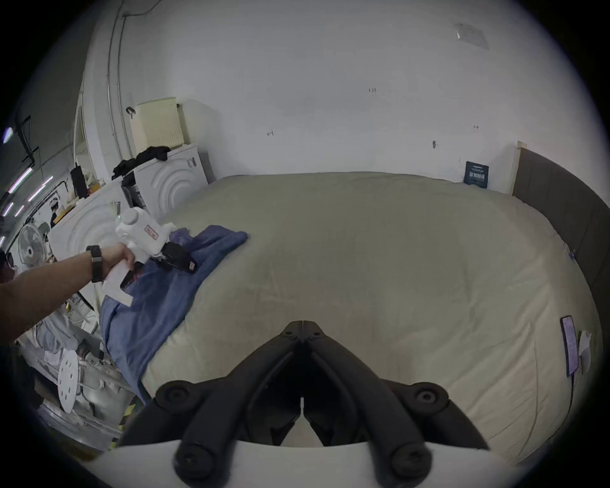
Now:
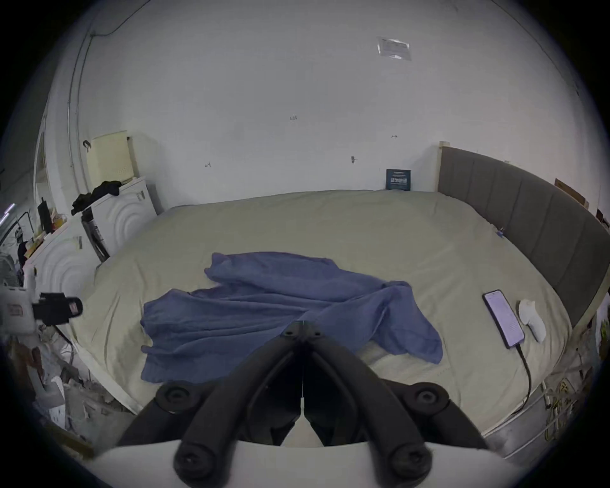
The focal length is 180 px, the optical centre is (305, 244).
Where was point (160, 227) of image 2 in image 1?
[209, 197]
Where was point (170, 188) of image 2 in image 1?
[224, 157]
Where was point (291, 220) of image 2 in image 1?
[378, 201]
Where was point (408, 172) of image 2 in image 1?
[486, 168]
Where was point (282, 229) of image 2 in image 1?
[371, 211]
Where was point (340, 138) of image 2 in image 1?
[421, 119]
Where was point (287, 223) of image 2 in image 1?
[375, 205]
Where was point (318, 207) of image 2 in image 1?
[404, 192]
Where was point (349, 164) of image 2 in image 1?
[430, 149]
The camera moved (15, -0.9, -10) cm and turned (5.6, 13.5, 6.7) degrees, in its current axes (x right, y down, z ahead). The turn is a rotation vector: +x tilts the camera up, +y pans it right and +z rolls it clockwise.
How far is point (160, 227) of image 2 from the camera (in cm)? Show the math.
In image 1: (209, 197)
Lens distortion: too large to triangulate
Estimated depth ≈ 87.3 cm
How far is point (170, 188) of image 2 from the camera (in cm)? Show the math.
In image 1: (224, 157)
Lens distortion: too large to triangulate
Estimated depth ≈ 118.4 cm
